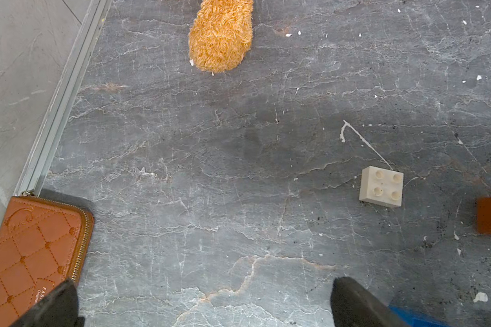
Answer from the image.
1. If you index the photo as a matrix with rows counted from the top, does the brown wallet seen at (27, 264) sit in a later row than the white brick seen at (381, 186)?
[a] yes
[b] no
[a] yes
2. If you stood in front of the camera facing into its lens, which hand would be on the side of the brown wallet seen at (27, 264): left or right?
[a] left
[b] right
[b] right
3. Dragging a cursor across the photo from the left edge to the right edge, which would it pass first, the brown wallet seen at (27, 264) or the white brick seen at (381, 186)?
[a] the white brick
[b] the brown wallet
[b] the brown wallet
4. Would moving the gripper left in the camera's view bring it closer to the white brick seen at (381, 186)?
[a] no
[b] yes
[a] no
